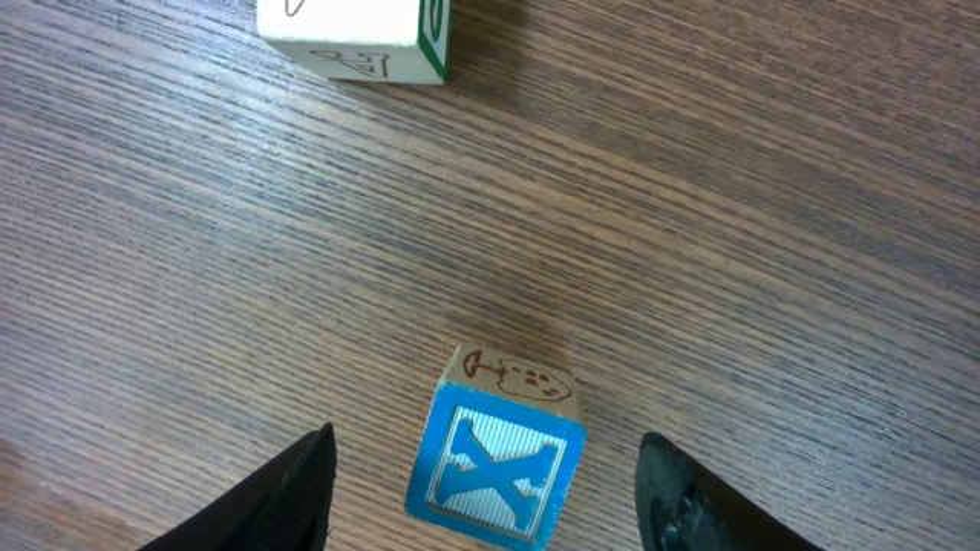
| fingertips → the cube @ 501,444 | 1 cm |
